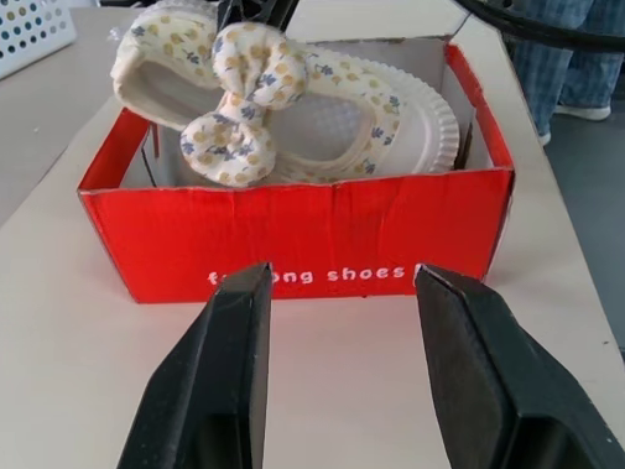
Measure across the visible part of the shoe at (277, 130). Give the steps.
True size ≈ 6.2 cm
Endpoints: (259, 183), (307, 45)
Size in pixels = √((307 − 259)² + (183 − 45)²) = 146 px
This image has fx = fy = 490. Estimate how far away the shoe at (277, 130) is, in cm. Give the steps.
Distance = focal length × true size ÷ size in pixels = 490 × 6.2 ÷ 146 = 20.8 cm
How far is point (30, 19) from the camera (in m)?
0.540
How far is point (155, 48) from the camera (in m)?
0.215
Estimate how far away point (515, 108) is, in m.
0.390
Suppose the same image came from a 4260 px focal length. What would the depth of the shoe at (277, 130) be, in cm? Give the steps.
Distance = focal length × true size ÷ size in pixels = 4260 × 6.2 ÷ 146 = 180.9 cm
